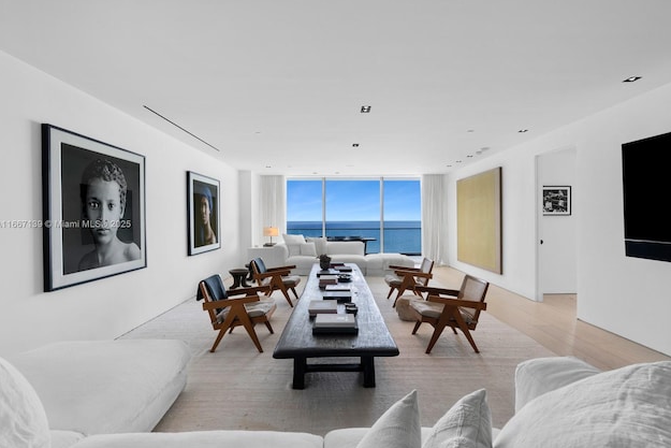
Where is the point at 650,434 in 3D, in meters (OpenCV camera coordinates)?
(0.55, 0.37, 0.60)

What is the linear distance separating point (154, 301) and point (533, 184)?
5868mm

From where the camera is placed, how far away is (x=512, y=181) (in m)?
6.16

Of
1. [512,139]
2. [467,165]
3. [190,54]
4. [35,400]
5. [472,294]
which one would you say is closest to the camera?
[35,400]

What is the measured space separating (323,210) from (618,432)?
32.3 ft

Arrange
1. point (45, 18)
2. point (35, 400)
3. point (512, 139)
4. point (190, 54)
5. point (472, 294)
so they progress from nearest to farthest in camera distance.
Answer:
point (35, 400) → point (45, 18) → point (190, 54) → point (472, 294) → point (512, 139)

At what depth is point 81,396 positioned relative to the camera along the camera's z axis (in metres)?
1.71

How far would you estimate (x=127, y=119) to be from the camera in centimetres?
406

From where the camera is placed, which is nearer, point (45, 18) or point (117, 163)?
point (45, 18)

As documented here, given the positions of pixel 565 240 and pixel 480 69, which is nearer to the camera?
pixel 480 69

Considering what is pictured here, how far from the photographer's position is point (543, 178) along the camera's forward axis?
6024mm

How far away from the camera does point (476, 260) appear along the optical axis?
25.2 feet

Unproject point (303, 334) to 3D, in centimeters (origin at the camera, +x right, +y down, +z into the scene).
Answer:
(-24, 82, 258)

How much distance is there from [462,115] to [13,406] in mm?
4393

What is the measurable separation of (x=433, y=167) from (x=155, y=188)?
241 inches

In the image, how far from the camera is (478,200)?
753 cm

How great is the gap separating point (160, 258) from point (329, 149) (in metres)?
3.25

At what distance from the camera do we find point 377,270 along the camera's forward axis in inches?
310

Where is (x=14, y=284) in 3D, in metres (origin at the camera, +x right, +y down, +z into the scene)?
(-2.41, 0.45, 2.61)

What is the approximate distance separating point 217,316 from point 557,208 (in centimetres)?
577

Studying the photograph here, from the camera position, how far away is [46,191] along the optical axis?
2.86 metres

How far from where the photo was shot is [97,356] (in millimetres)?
2151

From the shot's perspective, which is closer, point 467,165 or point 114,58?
point 114,58
